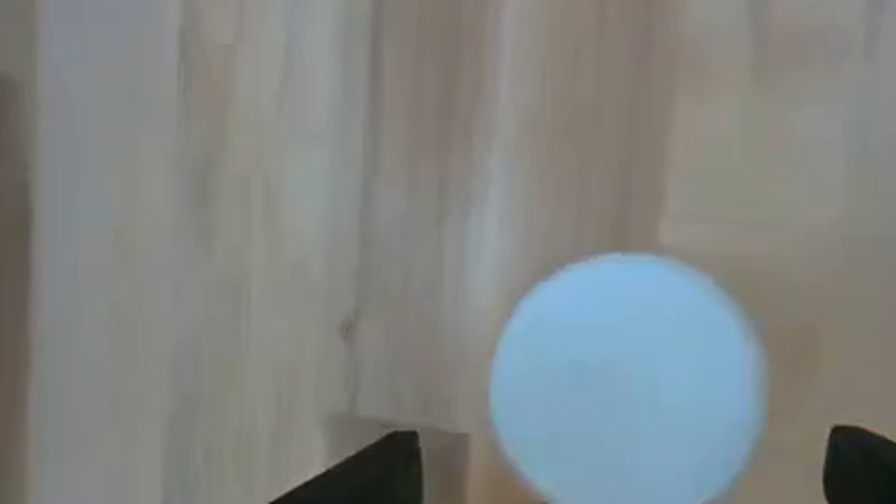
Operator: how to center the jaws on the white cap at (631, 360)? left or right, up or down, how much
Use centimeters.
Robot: right 0.2; up 1.2
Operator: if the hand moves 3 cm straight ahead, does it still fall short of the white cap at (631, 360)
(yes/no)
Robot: no
